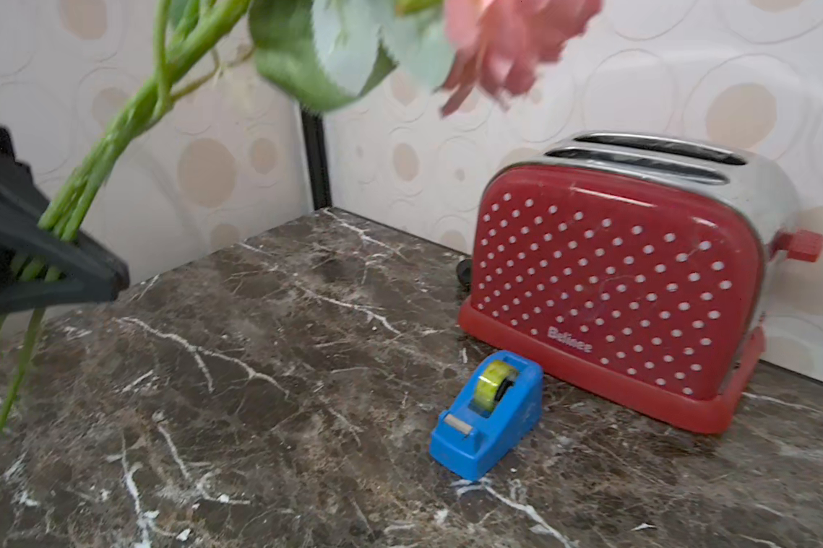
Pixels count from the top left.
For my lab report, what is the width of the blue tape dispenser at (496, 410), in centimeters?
6.4 cm

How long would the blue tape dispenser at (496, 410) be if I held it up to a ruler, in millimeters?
121 mm

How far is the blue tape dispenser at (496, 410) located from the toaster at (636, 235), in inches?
6.8 in

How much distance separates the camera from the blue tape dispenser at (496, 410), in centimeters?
42.2 cm

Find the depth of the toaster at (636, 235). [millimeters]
387 mm

